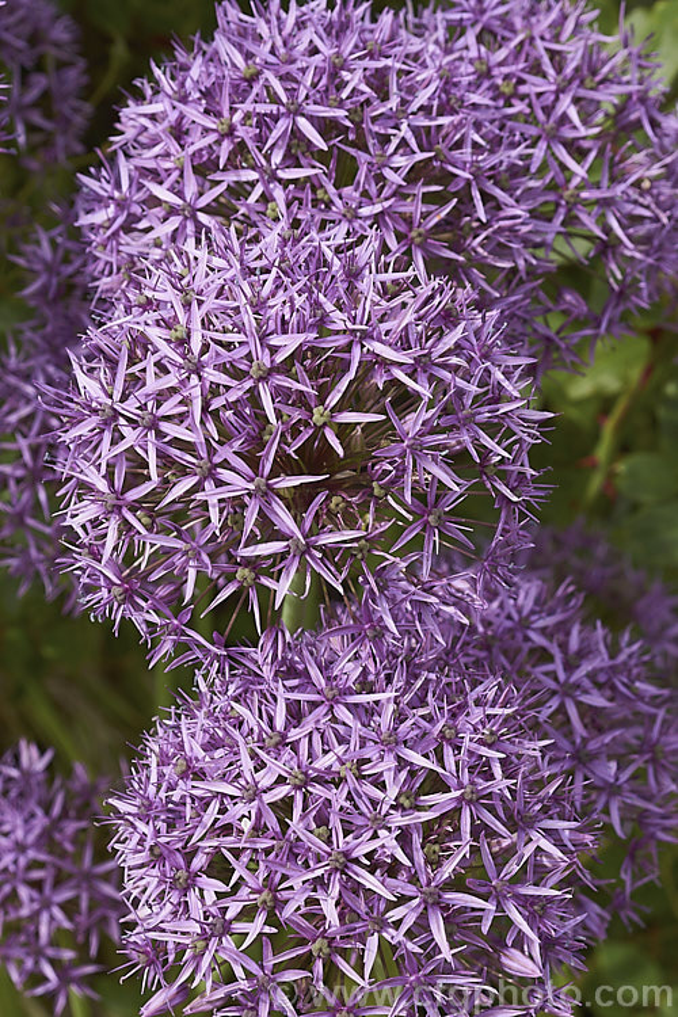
1. Quick check: width of the dense floral sphere located at (282, 427), in mm?
100
2. what is distance of the dense floral sphere located at (282, 427) to the camera
In mm, please.
359
